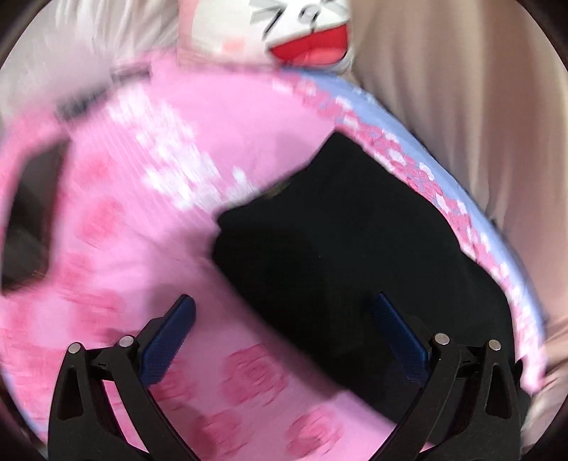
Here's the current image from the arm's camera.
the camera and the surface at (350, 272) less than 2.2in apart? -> No
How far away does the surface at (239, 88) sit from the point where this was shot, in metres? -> 0.27m
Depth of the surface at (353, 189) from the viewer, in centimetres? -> 17cm
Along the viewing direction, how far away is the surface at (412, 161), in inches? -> 13in
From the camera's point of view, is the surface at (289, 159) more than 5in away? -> Yes
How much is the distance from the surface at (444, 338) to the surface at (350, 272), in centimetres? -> 7cm
